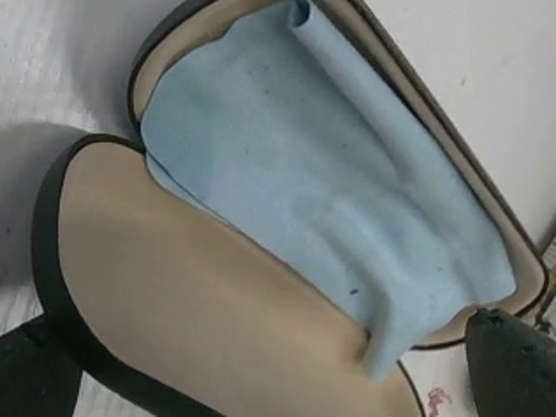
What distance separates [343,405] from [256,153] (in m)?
0.080

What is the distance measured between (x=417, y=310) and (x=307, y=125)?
3.02 inches

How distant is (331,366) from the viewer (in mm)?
209

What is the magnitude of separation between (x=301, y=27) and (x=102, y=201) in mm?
58

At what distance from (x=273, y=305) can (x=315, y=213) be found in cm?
2.9

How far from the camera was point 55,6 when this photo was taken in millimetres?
155

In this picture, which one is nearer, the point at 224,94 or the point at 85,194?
the point at 85,194

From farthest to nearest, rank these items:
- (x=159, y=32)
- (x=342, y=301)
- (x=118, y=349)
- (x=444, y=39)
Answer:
(x=444, y=39) → (x=342, y=301) → (x=159, y=32) → (x=118, y=349)

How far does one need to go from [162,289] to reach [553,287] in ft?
0.618

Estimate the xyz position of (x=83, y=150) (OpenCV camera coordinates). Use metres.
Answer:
(-0.043, -0.013, 0.155)

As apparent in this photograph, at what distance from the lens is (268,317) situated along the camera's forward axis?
0.196 metres

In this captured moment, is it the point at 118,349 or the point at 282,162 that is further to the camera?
the point at 282,162

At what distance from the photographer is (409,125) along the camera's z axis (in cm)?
17.2

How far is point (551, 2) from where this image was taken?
273mm

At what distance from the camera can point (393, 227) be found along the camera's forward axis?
208 mm

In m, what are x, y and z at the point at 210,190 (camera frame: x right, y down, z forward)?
(-0.018, -0.005, 0.183)

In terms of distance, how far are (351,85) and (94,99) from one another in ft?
0.198

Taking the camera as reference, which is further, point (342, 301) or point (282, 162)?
point (342, 301)

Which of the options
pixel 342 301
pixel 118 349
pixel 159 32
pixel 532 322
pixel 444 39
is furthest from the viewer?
pixel 532 322

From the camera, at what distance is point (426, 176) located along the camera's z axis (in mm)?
186

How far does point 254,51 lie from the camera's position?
0.168 meters

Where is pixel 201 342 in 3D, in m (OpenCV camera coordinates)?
(-0.018, 0.032, 0.163)

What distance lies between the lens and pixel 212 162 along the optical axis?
18.0cm
